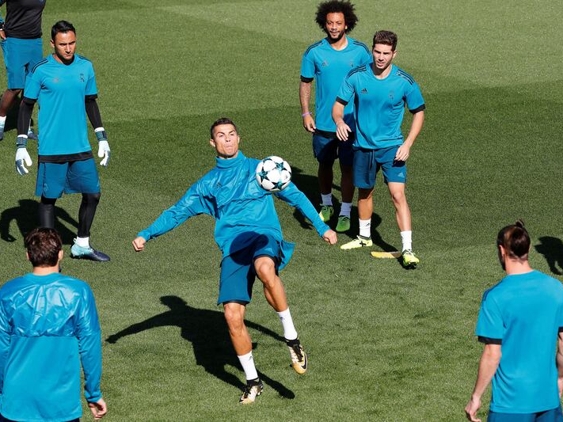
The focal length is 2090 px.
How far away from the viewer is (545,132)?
34797 millimetres

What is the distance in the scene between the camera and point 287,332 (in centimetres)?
1789

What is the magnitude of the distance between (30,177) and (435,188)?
5.90m

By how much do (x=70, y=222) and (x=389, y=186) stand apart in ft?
16.1

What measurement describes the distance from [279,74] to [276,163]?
25097 millimetres

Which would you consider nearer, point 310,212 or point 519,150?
point 310,212

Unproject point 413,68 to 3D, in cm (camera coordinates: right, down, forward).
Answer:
(279, -300, 4404)

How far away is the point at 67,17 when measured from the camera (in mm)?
51763

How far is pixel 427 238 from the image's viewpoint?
25.8 metres

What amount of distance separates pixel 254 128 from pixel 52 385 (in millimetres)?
22353

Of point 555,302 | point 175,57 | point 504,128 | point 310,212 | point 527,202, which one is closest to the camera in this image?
point 555,302

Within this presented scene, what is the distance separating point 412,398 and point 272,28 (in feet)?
110

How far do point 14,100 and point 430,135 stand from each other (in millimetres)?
7218

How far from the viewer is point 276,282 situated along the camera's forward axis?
688 inches

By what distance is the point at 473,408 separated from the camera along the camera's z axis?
12.9 m

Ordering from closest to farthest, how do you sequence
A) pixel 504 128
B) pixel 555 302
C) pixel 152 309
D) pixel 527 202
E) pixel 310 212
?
pixel 555 302
pixel 310 212
pixel 152 309
pixel 527 202
pixel 504 128

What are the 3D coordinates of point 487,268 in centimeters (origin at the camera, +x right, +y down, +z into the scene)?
(234, 66, 2379)

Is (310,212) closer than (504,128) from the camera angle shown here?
Yes

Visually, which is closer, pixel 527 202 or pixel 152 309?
pixel 152 309

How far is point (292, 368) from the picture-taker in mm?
19110

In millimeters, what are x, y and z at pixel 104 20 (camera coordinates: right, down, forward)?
(-4352, -4663, 51266)

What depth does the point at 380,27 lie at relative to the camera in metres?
51.4

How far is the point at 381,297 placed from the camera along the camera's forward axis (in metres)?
22.3
